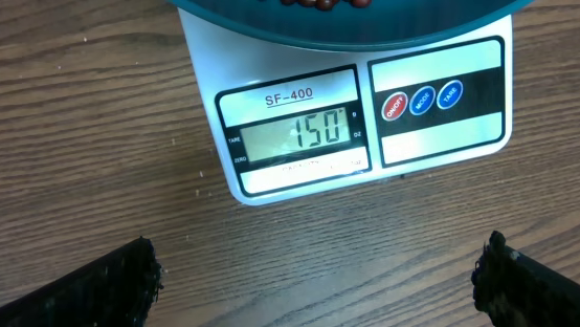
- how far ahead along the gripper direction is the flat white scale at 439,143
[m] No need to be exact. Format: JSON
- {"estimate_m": 0.09}
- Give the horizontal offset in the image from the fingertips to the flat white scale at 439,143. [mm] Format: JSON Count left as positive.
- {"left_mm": -61}
